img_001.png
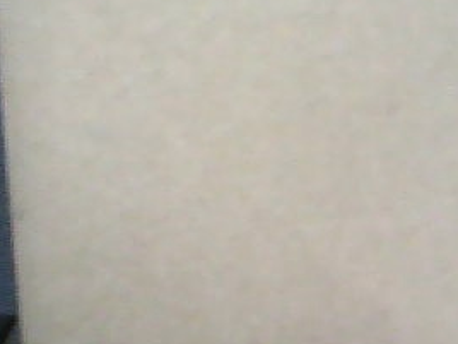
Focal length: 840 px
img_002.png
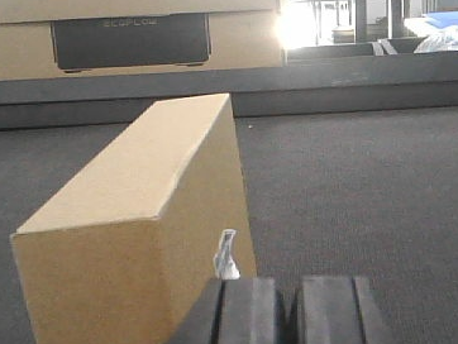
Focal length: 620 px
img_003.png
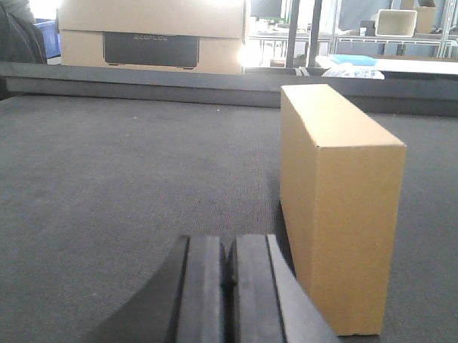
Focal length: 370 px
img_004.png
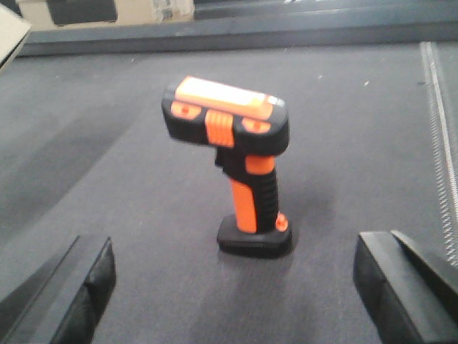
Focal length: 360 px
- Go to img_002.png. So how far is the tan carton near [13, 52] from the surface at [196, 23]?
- 0.30 m.
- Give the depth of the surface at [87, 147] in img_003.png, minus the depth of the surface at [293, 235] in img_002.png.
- 0.08 m.
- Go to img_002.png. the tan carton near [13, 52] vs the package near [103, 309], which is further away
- The tan carton.
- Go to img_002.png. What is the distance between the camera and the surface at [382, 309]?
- 0.43 m.
